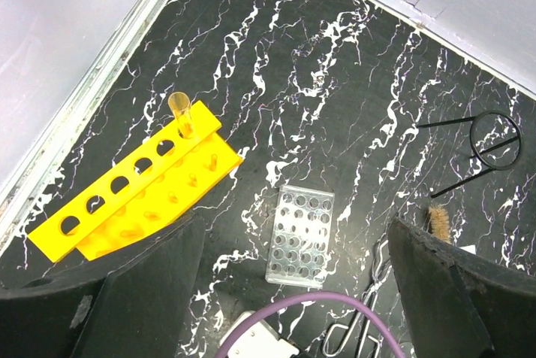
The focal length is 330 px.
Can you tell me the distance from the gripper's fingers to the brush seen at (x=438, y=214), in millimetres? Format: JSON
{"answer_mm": 418}
